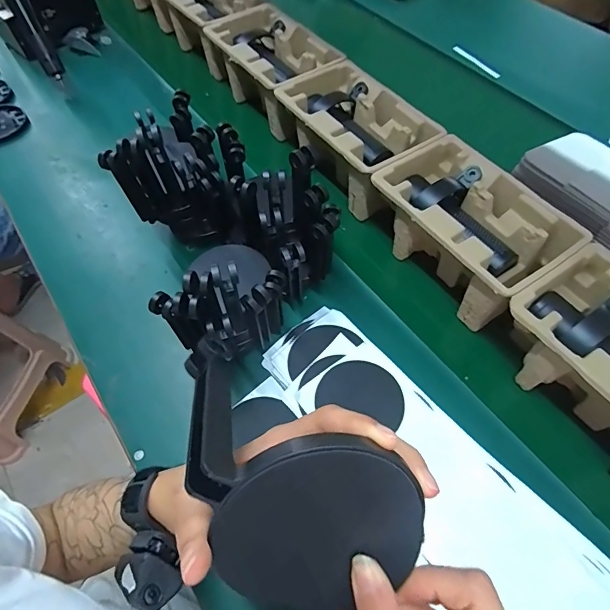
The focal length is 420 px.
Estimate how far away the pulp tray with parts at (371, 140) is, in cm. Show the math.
Opposite edges: (290, 80), (385, 206)
Actual size ≈ 23.7 cm
Size in pixels = √((385 − 290)² + (206 − 80)²) = 158 px
Distance = focal length × actual size / size in pixels = 420 × 23.7 / 158 = 63.0 cm
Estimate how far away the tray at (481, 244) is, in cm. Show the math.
Opposite edges: (403, 156), (533, 282)
Actual size ≈ 23.2 cm
Size in pixels = √((533 − 403)² + (282 − 156)²) = 181 px
Distance = focal length × actual size / size in pixels = 420 × 23.2 / 181 = 53.8 cm
